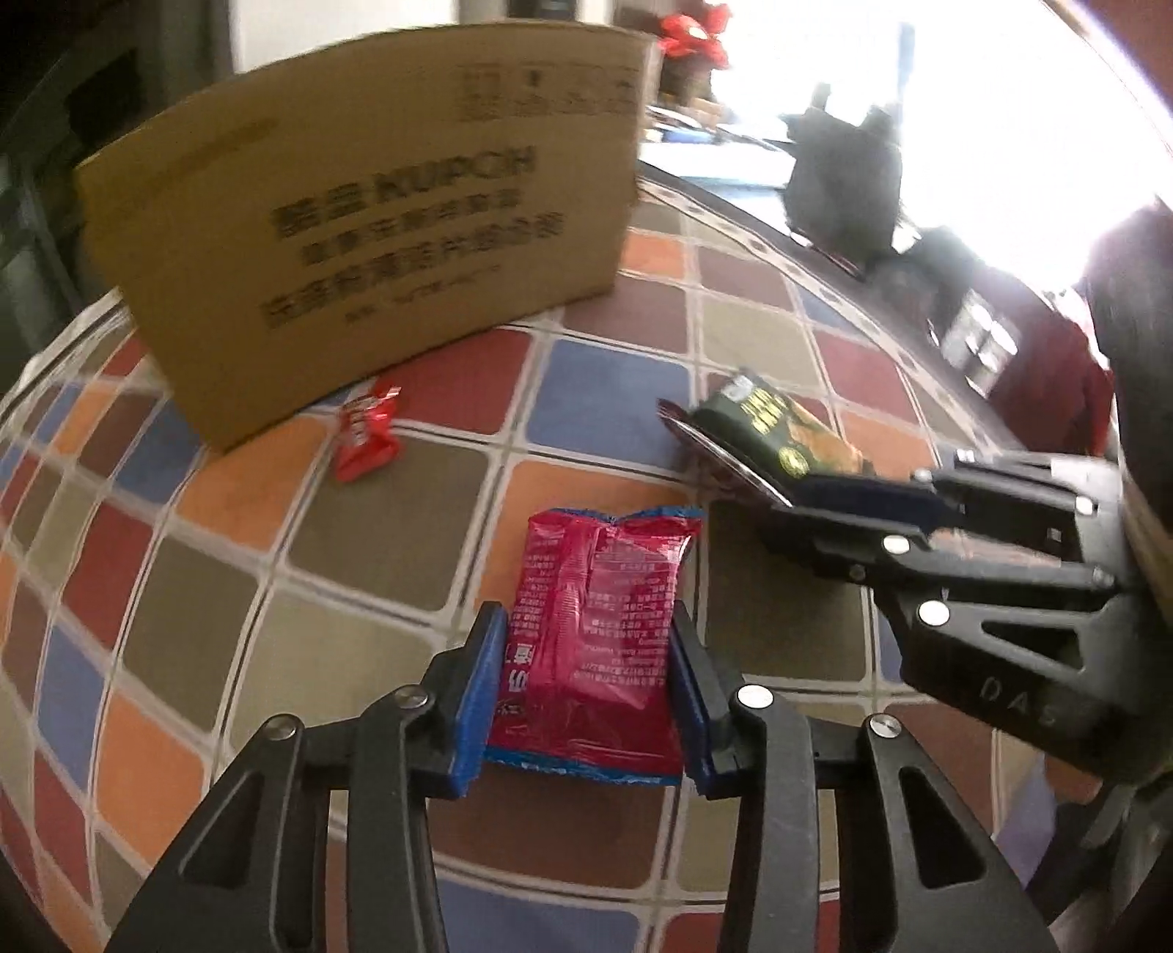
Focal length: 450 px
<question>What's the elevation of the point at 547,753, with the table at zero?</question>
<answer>It's 2.4cm up.</answer>
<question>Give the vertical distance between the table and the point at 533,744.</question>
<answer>It's 2.4cm up.</answer>
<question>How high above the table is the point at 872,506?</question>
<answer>Its height is 4.0cm.</answer>
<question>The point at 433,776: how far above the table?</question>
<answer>Its height is 6.1cm.</answer>
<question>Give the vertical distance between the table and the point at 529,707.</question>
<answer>It's 2.8cm up.</answer>
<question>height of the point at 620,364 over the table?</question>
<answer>It's 0.0cm up.</answer>
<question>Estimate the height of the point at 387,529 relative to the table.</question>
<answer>Its height is 0.0cm.</answer>
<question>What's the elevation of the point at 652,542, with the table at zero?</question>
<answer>Its height is 3.1cm.</answer>
